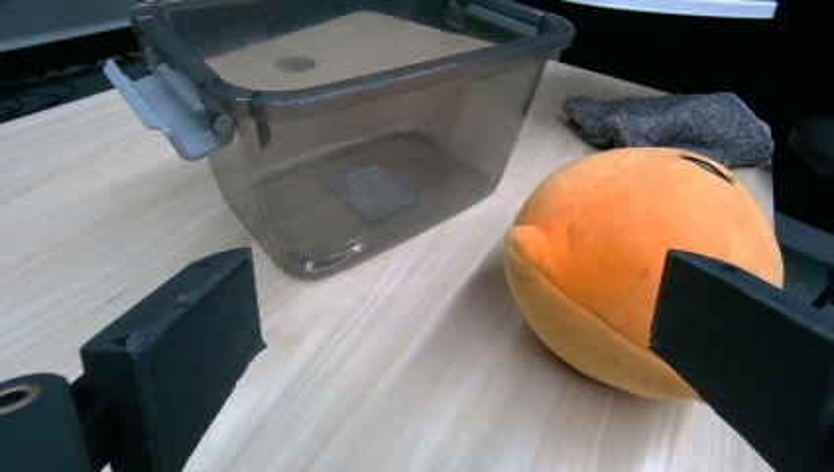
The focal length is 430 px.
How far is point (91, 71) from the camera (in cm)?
190.5
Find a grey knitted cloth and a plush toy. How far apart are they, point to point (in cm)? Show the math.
Grey knitted cloth: pixel (705, 122), depth ≈ 40.4 cm
Plush toy: pixel (638, 201), depth ≈ 18.6 cm
Difference in the image plane ≈ 20.2 cm
Depth difference = 40.4 - 18.6 = 21.8 cm
Total distance = sqrt(difference in the image plane^2 + depth difference^2) = sqrt(20.2^2 + 21.8^2) = 29.7 cm
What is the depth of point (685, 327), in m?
0.083
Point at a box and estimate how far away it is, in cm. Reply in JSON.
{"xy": [349, 103], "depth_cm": 18.5}
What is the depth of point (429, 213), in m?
0.297
